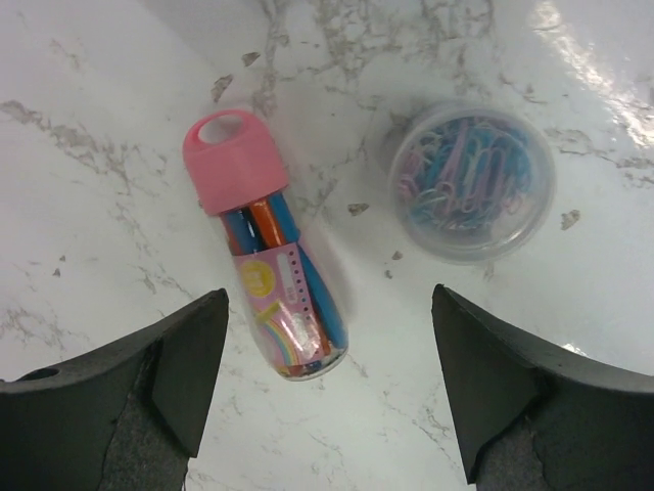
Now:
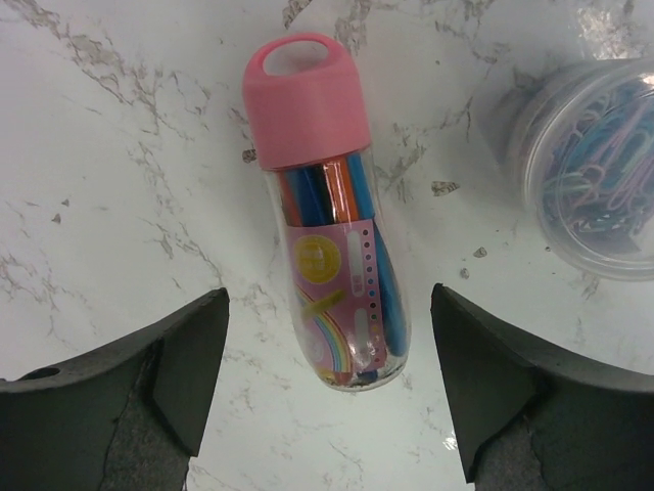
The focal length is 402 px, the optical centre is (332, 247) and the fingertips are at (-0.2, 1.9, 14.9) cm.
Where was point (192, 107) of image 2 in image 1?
[154, 171]
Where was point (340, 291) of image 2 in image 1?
[278, 300]
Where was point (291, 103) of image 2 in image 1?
[219, 165]
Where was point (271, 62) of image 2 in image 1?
[205, 133]
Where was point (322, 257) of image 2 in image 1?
[260, 276]
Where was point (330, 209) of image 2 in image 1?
[262, 238]
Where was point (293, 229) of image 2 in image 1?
[237, 258]
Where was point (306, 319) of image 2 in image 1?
[258, 327]
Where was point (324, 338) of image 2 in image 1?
[273, 339]
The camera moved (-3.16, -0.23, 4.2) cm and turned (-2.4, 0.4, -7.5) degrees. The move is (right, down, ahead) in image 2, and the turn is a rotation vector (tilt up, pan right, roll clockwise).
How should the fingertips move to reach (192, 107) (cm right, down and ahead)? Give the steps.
Same point in image 1: (154, 171)
Lens distortion: small
With the camera's turn undone = (154, 171) rotated by (2.4, -0.4, 7.5) degrees = (162, 130)
Parallax in x = 162 − 192 = -30 px
Pixels from centre = 162 − 332 = -170 px
Depth = (focal length × move right − pixels from centre × move ahead) / parallax = (402 × (-3.16) − (-170) × 4.2) / (-30) = (-1270.32 − (-714)) / (-30) = -556.32 / (-30) = 18.5 cm
Right of the camera = (x − centre x) × depth / focal length = (192 − 332) × 18.5 / 402 = -6.4 cm
Down from the camera = (y − centre y) × depth / focal length = (107 − 247) × 18.5 / 402 = -6.4 cm
Offset = (right, down, depth) − fingertips = (-6.4, -6.4, 18.5) − (-0.2, 1.9, 14.9) = (-6.2, -8.3, 3.6) cm
Between the fingers? no
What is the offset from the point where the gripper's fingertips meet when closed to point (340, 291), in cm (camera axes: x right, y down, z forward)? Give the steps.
Same point in image 1: (278, 300)
Lens distortion: small
With the camera's turn undone = (278, 300) rotated by (2.4, -0.4, 7.5) degrees = (270, 275)
Parallax in x = 270 − 340 = -70 px
Pixels from centre = 270 − 332 = -62 px
Depth = (focal length × move right − pixels from centre × move ahead) / parallax = (402 × (-3.16) − (-62) × 4.2) / (-70) = (-1270.32 − (-260.4)) / (-70) = -1009.92 / (-70) = 14.4 cm
Right of the camera = (x − centre x) × depth / focal length = (340 − 332) × 14.4 / 402 = 0.3 cm
Down from the camera = (y − centre y) × depth / focal length = (291 − 247) × 14.4 / 402 = 1.6 cm
Offset = (right, down, depth) − fingertips = (0.3, 1.6, 14.4) − (-0.2, 1.9, 14.9) = (0.5, -0.3, -0.5) cm
Between the fingers? yes
